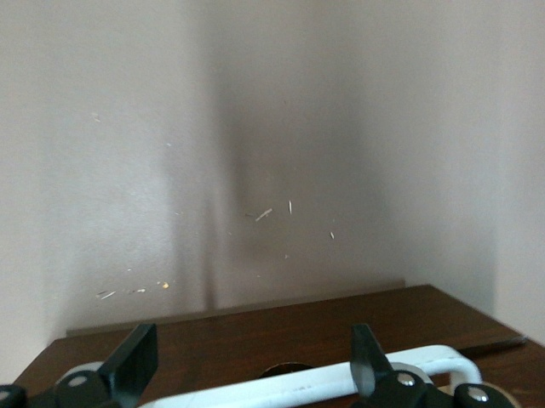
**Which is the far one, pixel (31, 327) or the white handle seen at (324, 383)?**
pixel (31, 327)

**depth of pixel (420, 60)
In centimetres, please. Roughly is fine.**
approx. 30 cm

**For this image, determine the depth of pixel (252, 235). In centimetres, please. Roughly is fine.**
approx. 28 cm

